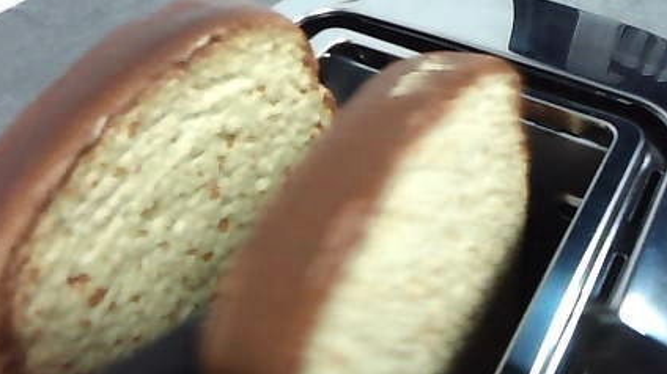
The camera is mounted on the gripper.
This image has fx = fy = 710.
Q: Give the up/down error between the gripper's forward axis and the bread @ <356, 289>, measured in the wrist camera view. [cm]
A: Up: 1.5 cm
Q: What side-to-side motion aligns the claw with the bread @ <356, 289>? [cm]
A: Left: 0.8 cm
